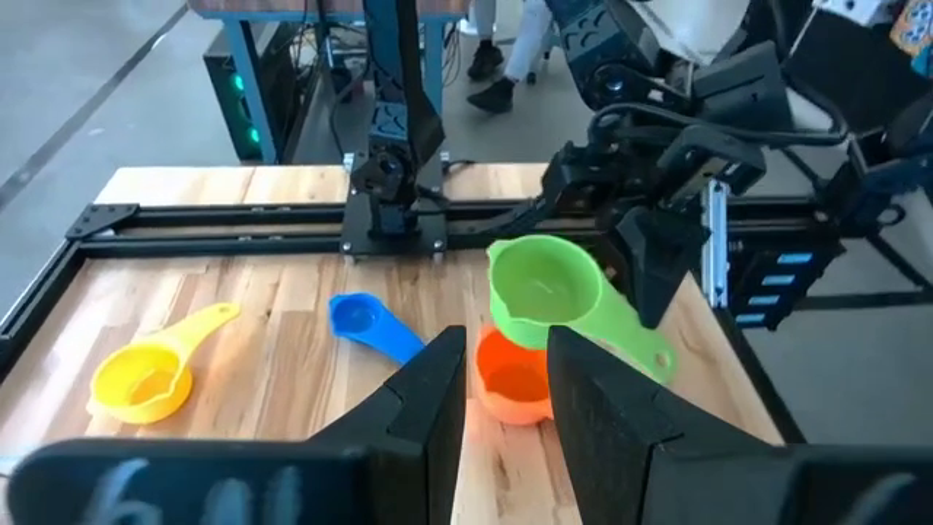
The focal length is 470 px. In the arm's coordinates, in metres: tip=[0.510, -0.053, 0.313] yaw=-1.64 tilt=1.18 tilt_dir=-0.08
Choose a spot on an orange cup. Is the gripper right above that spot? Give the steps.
Orange cup: at (509, 382)
Spot straight below the gripper: below the image
Error right in the image: about 0.032 m
Error up in the image: about 0.191 m
Image right, in the arm's axes = (cos(yaw), sin(yaw)) = (cos(-1.64), sin(-1.64)) = (-0.069, -0.998)
Image up, in the arm's axes = (-sin(yaw), cos(yaw)) = (0.998, -0.069)
Move = error right * image right + error up * image up = 0.032 * (-0.069, -0.998) + 0.191 * (0.998, -0.069) = (0.188, -0.045) m
Target = tip + move = (0.510, -0.053) + (0.188, -0.045) = (0.698, -0.098) m
Distance to move = sqrt(0.188^2 + (-0.045)^2) = 0.193 m
Lined up (within 0.02 m)? 0.193 >= 0.02, so no
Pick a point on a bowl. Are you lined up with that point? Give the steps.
Bowl: at (547, 285)
Spot straight below the gripper: below the image
Error right in the image: about 0.051 m
Error up in the image: about 0.188 m
Image right, in the arm's axes = (cos(yaw), sin(yaw)) = (cos(-1.64), sin(-1.64)) = (-0.069, -0.998)
Image up, in the arm's axes = (-sin(yaw), cos(yaw)) = (0.998, -0.069)
Move = error right * image right + error up * image up = 0.051 * (-0.069, -0.998) + 0.188 * (0.998, -0.069) = (0.184, -0.064) m
Target = tip + move = (0.510, -0.053) + (0.184, -0.064) = (0.694, -0.117) m
Distance to move = sqrt(0.184^2 + (-0.064)^2) = 0.195 m
Lined up (within 0.02 m)? 0.195 >= 0.02, so no
